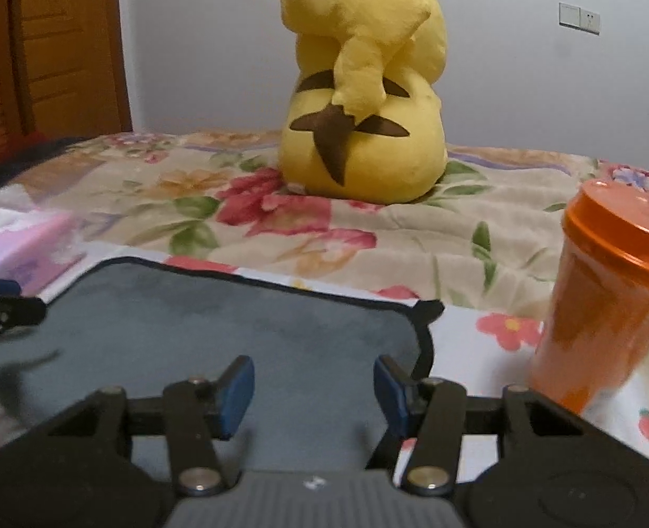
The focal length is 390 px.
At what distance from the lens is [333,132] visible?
1.497 feet

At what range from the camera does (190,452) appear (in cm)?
6.2

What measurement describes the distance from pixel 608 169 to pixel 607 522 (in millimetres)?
851

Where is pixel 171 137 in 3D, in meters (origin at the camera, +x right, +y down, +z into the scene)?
(-0.369, -0.309, 0.861)

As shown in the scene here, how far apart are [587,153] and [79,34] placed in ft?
7.277

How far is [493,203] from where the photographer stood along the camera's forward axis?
0.510 meters

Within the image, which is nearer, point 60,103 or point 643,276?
point 643,276

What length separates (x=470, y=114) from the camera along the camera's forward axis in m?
1.359

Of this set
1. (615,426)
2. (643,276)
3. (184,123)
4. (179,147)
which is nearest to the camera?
(643,276)

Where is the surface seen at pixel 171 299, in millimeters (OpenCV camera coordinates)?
(-123, 28, 296)

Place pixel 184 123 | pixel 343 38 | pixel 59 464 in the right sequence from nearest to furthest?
pixel 59 464 < pixel 343 38 < pixel 184 123

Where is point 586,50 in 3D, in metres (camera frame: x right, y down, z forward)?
(0.997, -0.818, 1.066)

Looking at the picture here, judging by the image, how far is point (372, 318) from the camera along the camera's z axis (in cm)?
27.8

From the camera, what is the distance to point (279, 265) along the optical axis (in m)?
0.396

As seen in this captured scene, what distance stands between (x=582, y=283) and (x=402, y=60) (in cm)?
42.6

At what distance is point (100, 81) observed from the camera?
146.0 centimetres

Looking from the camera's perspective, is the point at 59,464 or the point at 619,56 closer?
the point at 59,464

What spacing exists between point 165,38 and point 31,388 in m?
1.811

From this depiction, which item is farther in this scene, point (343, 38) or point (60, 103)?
point (60, 103)

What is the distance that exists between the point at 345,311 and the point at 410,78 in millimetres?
373

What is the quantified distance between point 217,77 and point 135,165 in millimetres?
1057

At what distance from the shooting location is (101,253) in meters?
0.384

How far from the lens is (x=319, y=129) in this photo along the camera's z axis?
0.461m
